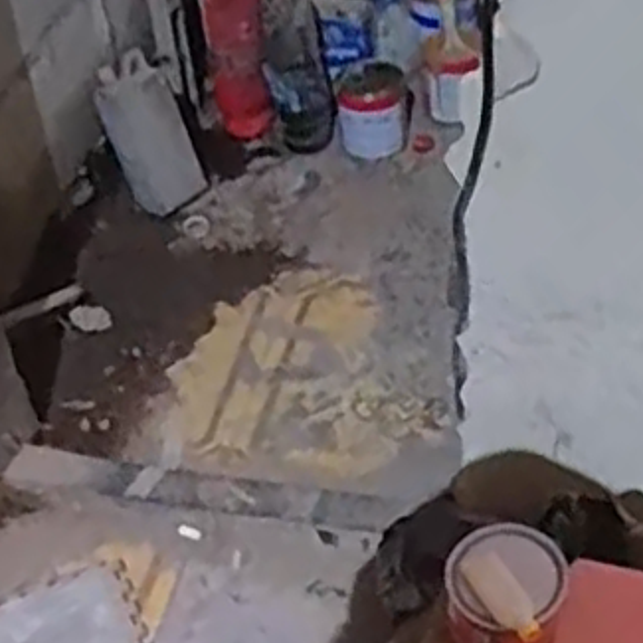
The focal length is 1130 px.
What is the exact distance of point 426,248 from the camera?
1.552 m

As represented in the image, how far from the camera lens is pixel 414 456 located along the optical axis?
135.5cm

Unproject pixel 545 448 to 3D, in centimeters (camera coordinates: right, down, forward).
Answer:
(20.7, 11.7, 103.4)

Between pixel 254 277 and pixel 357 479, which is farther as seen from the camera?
pixel 254 277

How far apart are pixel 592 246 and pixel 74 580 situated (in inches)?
27.57

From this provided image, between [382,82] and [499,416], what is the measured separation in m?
0.765

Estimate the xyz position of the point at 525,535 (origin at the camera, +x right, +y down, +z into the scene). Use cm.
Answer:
(12.9, 13.5, 70.1)

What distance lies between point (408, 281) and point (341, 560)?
43.7 cm

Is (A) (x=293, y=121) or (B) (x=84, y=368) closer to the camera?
(B) (x=84, y=368)

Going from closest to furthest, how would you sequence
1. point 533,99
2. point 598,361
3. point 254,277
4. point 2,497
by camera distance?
point 533,99, point 598,361, point 2,497, point 254,277

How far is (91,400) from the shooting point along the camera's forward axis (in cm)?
143.5

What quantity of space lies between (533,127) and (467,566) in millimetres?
331

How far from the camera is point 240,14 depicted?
1.700 m

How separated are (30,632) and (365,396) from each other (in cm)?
48.4

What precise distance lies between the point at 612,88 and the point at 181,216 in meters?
0.941

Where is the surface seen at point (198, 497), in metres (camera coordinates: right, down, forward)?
(-0.138, 0.200, 1.286)

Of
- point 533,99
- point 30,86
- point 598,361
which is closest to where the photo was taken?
point 533,99

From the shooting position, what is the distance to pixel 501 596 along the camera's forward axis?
665mm

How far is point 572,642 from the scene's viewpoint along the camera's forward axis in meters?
0.702

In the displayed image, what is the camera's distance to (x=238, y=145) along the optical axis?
5.935 ft

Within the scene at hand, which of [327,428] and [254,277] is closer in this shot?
[327,428]

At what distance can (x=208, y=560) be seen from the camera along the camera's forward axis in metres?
1.255

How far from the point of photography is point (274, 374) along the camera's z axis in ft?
4.746
